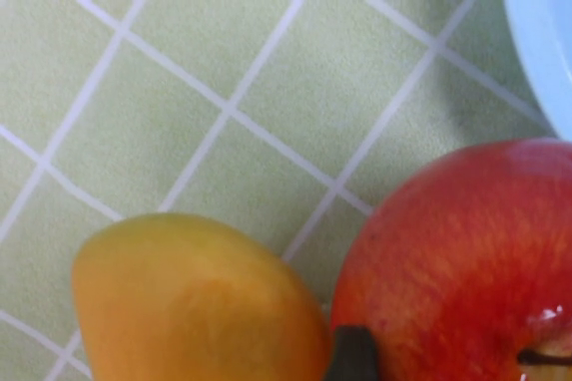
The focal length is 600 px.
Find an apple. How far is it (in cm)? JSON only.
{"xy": [499, 318], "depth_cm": 9.7}
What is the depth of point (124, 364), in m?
0.148
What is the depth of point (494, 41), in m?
0.165
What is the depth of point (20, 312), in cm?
20.3
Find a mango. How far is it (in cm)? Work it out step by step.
Position in the image: (199, 339)
Edges: (92, 371), (322, 316)
Size in the image = sqrt((322 - 92)**2 + (371 - 316)**2) = 236 px
Actual size ~ 6.1 cm
Depth = focal length * actual size / size in the image = 600 * 6.1 / 236 = 15.5 cm
